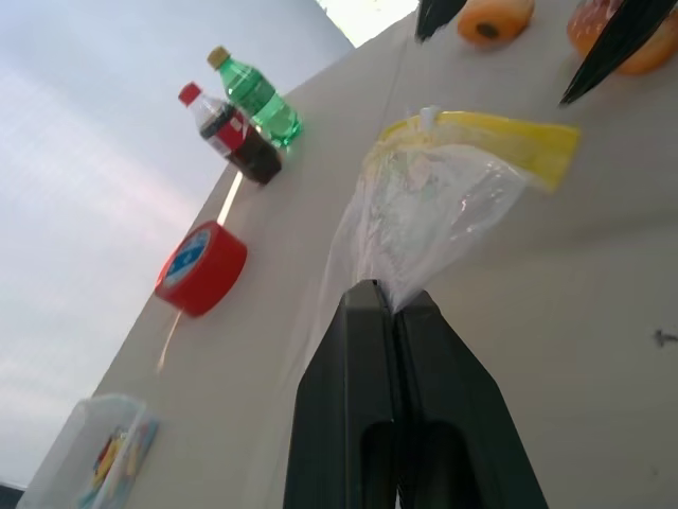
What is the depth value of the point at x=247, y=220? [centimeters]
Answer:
53.9 cm
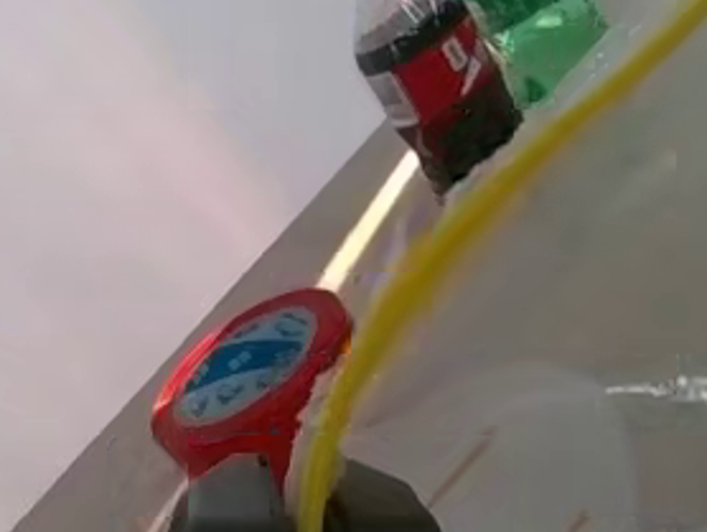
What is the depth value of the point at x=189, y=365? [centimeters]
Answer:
50.1 cm
